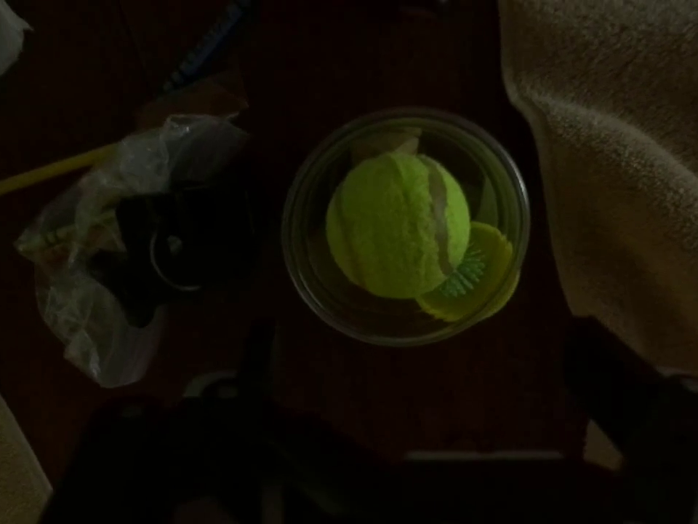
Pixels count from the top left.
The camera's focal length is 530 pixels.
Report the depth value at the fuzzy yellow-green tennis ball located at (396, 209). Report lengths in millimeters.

171

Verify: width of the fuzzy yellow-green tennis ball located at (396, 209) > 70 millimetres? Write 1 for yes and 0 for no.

0

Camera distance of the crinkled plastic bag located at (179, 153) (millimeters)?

258

